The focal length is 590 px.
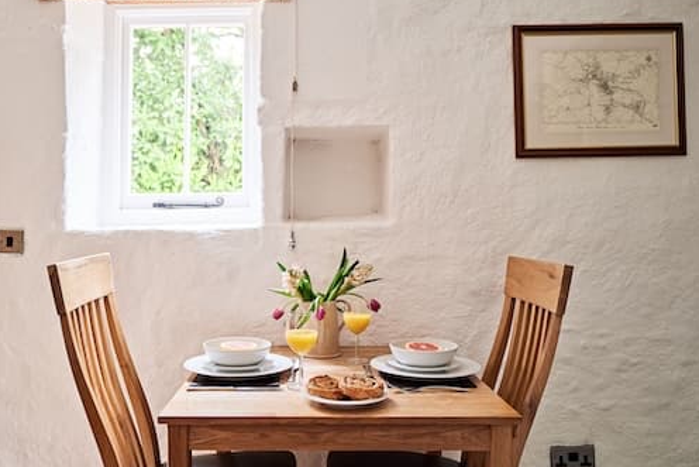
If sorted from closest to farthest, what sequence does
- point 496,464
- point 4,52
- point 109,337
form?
1. point 496,464
2. point 109,337
3. point 4,52

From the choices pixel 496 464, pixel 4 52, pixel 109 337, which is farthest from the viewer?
pixel 4 52

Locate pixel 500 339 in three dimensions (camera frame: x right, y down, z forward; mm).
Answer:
(433, 304, 1732)

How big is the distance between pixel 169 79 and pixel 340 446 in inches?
59.8

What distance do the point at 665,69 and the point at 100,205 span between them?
2.00 metres

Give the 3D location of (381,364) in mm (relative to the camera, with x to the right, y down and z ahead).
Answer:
(80, 338, 1534)

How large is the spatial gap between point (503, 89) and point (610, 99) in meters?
0.35

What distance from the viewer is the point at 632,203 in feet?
6.57

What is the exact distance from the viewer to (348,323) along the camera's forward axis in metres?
1.67

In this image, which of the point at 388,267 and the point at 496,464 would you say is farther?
the point at 388,267

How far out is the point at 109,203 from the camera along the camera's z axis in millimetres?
2119

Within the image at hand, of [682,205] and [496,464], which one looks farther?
[682,205]

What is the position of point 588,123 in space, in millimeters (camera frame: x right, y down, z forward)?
(782, -362, 1997)

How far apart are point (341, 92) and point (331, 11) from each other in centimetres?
27

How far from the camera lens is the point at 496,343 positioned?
174cm

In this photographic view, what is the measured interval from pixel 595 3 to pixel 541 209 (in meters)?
0.71

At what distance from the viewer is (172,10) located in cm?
214

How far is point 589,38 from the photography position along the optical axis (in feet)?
6.59

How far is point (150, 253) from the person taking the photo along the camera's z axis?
1917 millimetres

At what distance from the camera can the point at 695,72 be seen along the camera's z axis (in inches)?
80.0

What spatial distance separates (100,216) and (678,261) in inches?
78.2

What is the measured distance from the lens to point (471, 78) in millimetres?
1986

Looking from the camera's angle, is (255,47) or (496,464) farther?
(255,47)
